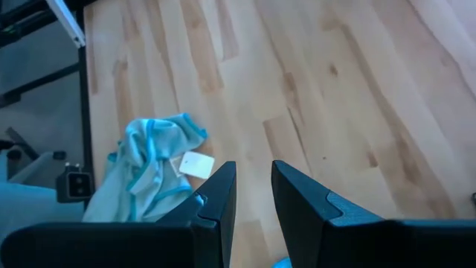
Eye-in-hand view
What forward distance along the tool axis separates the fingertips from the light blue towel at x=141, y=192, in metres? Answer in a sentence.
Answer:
Ignoring sideways offset, the light blue towel at x=141, y=192 is ahead of the fingertips along the gripper's axis by 0.219 m.
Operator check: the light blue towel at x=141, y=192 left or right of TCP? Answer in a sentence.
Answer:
With respect to the fingers, the light blue towel at x=141, y=192 is located on the left.
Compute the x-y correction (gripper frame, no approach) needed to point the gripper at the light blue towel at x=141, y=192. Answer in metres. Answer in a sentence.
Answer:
In the tool frame, pointing the fingers straight at the light blue towel at x=141, y=192 calls for a shift of 0.157 m left and 0.160 m down.
